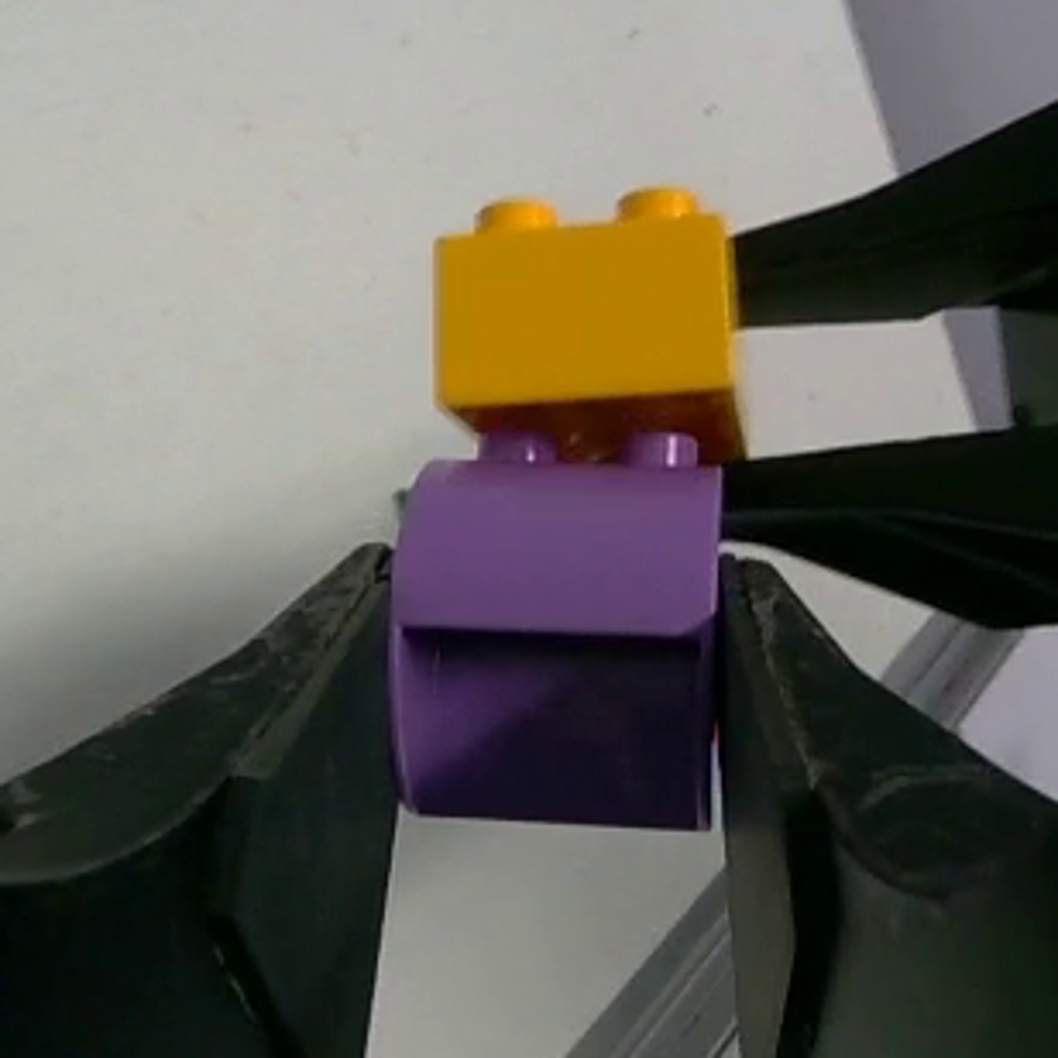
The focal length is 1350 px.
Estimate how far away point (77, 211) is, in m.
0.336
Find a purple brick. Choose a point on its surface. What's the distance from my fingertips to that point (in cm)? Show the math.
Where the fingertips would meet: pixel (564, 584), depth ≈ 14.9 cm
Purple brick: pixel (551, 678), depth ≈ 13.6 cm
Forward = object depth − fingertip depth = 13.6 − 14.9 = -1.3 cm
Right of the fingertips ≈ -0.1 cm
Down from the fingertips ≈ 0.8 cm
Distance = √(forward² + right² + down²) = √((-1.3)² + (-0.1)² + 0.8²) = 1.5 cm
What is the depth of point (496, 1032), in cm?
40.2
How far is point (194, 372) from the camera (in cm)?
35.5
